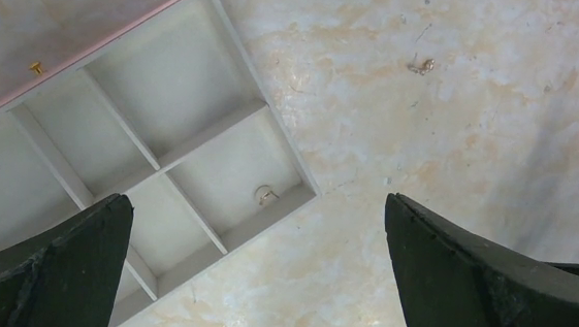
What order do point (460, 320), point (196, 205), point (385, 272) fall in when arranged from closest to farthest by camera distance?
point (460, 320), point (196, 205), point (385, 272)

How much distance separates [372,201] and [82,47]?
0.249 metres

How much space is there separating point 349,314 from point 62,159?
278 millimetres

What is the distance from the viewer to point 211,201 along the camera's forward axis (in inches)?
12.61

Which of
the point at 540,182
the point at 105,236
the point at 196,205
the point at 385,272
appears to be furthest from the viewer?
the point at 540,182

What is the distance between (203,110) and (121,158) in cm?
6.3

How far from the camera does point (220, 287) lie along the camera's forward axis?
1.154ft

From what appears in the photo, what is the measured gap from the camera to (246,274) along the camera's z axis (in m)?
0.357

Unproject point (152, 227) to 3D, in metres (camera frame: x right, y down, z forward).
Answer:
(-0.097, 0.045, 0.311)

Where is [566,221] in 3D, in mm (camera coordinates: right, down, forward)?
(280, 58, 475)

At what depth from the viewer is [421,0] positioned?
13.15 inches

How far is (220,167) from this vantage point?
31.5 centimetres

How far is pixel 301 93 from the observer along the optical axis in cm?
32.3

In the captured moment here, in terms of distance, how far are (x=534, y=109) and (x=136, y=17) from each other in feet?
1.134

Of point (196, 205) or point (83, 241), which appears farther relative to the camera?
point (196, 205)

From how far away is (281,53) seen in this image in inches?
12.11

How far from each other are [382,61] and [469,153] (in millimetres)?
125

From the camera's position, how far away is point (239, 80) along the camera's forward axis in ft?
0.984

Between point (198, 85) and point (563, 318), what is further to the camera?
point (198, 85)

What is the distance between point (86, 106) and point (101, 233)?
0.177 m

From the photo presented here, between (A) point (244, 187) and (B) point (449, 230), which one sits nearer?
(B) point (449, 230)

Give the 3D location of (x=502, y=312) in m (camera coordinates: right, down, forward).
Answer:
(0.037, 0.026, 0.083)

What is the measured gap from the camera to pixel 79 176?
28.0cm
